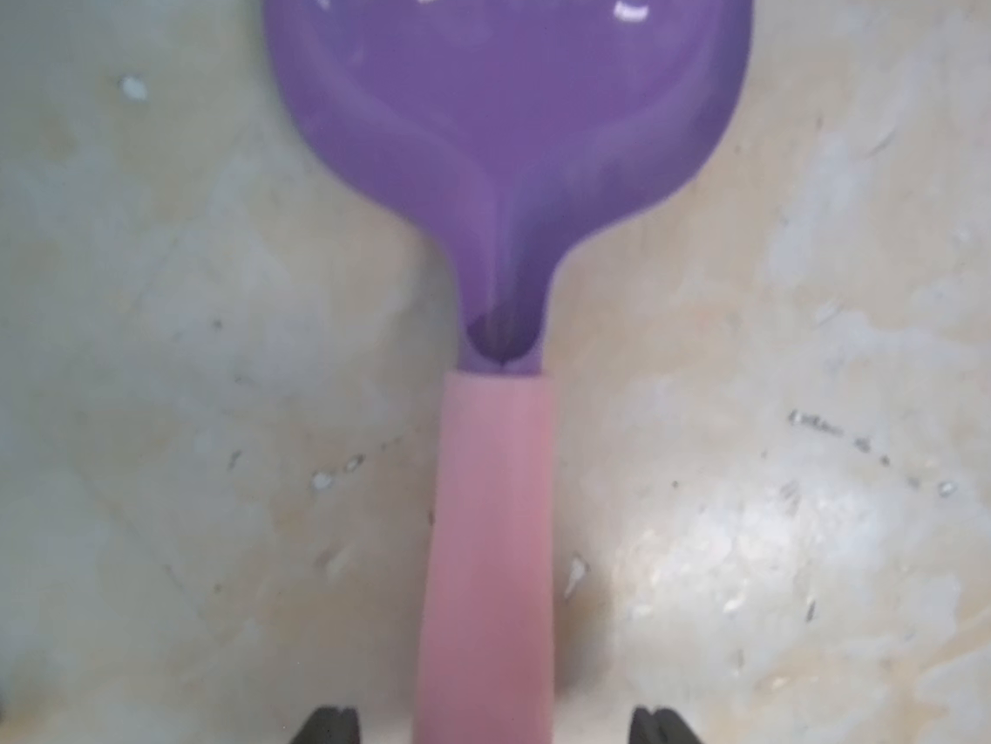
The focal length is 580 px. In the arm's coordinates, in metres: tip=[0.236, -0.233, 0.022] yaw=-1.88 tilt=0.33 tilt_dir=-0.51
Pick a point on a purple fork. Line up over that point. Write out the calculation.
Purple fork: at (512, 92)
Going straight down, the gripper lands at: (473, 715)
Gap right in the image: about 0.006 m
Gap up in the image: about 0.092 m
Image right, in the arm's axes = (cos(yaw), sin(yaw)) = (cos(-1.88), sin(-1.88)) = (-0.304, -0.953)
Image up, in the arm's axes = (-sin(yaw), cos(yaw)) = (0.953, -0.304)
Move = gap right * image right + gap up * image up = 0.006 * (-0.304, -0.953) + 0.092 * (0.953, -0.304) = (0.086, -0.034) m
Goal = tip + move = (0.236, -0.233) + (0.086, -0.034) = (0.322, -0.267) m
Distance to move = sqrt(0.086^2 + (-0.034)^2) = 0.092 m
Already lined up (within 0.02 m)? 0.092 >= 0.02, so no
